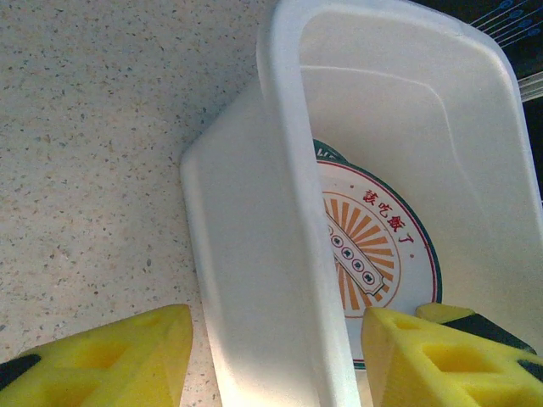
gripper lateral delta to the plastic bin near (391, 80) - right by 8.4 centimeters
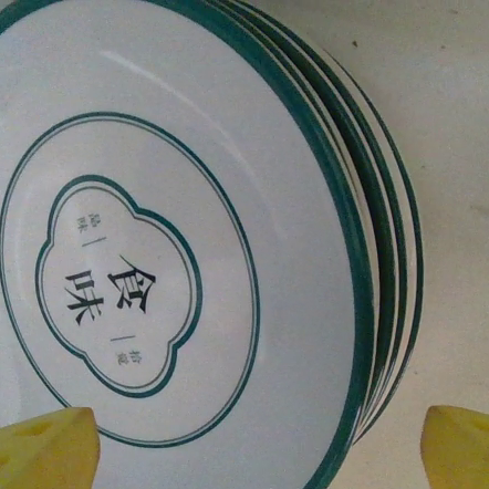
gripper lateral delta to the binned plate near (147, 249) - left by 3.6 centimeters
